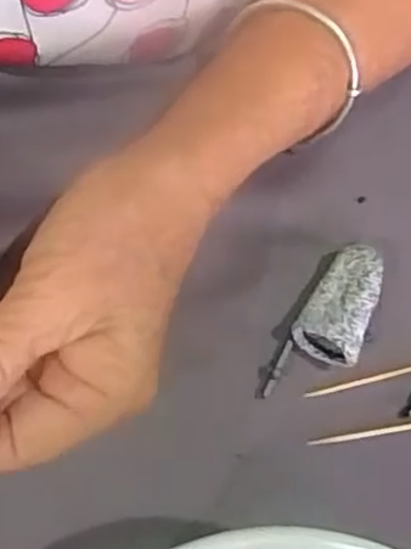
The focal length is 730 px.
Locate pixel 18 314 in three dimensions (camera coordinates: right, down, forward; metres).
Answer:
(-0.057, 0.012, 0.220)

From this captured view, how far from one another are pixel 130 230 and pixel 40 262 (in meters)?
0.030

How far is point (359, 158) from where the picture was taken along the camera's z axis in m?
0.313

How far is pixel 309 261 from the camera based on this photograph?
11.86 inches

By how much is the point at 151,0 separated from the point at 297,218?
0.105 m

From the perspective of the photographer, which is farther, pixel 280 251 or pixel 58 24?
pixel 280 251

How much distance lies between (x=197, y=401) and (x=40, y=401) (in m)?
0.071

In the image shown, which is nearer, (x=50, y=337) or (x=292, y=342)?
(x=50, y=337)

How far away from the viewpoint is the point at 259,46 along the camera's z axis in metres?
0.261

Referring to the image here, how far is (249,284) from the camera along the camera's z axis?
0.976 ft

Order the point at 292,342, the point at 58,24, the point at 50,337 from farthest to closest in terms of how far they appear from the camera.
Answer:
1. the point at 292,342
2. the point at 58,24
3. the point at 50,337

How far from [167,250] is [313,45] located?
0.092 meters

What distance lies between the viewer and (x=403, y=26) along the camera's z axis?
0.909 ft

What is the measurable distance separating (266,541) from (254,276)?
11.6cm

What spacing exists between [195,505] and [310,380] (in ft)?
0.215

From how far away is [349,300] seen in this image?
0.929 feet

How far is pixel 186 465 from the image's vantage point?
276 mm

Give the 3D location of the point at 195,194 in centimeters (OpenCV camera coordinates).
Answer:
(-0.4, -2.6, 24.0)

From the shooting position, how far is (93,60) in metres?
0.281

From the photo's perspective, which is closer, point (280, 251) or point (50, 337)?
point (50, 337)

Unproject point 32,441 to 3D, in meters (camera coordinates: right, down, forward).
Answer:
(-0.055, 0.052, 0.229)

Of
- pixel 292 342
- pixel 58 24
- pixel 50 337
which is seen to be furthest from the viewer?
pixel 292 342

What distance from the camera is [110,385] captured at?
22.8cm
